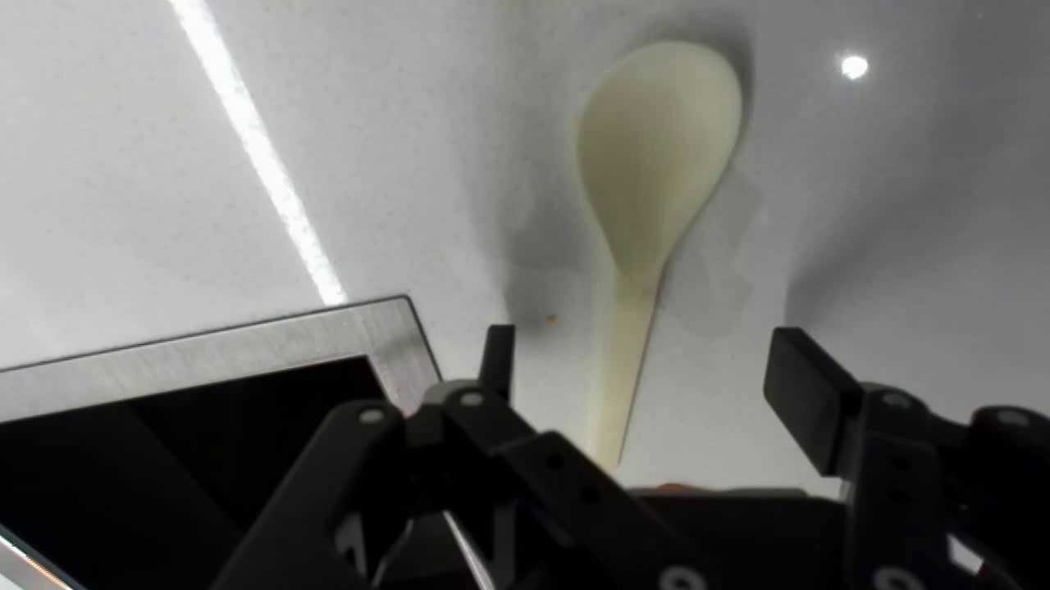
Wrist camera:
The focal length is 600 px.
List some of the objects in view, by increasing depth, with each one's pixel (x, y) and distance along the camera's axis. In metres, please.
1. cream plastic spoon: [655, 137], 0.132 m
2. black induction cooktop: [159, 491], 0.207 m

